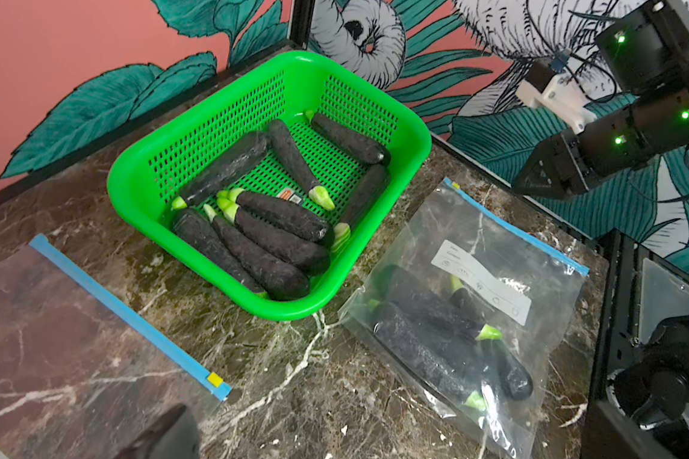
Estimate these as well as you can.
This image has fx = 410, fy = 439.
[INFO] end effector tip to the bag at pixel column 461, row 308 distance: 0.42 m
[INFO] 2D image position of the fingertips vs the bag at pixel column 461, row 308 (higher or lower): lower
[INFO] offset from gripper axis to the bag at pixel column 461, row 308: right 0.09 m and down 0.25 m
